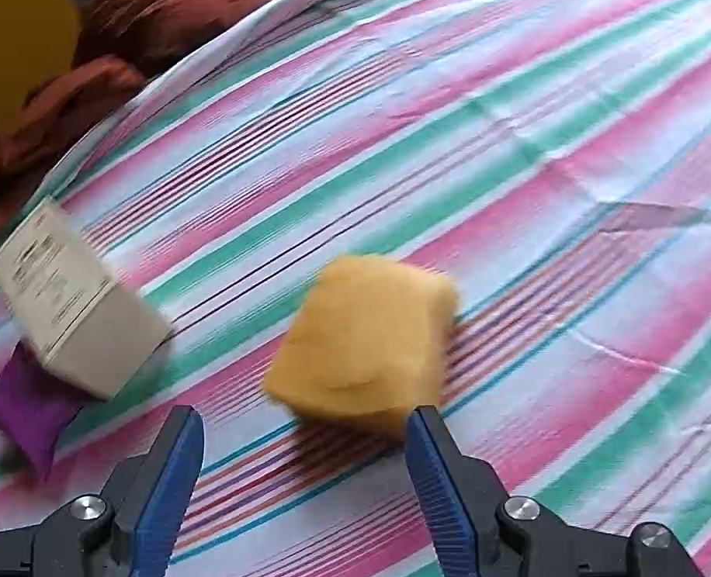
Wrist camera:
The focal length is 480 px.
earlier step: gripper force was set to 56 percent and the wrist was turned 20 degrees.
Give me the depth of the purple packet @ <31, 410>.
7 inches
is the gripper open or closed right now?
the gripper is open.
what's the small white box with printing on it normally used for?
it's used for packaging a product.
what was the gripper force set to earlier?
56 percent
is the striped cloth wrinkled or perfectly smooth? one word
wrinkled
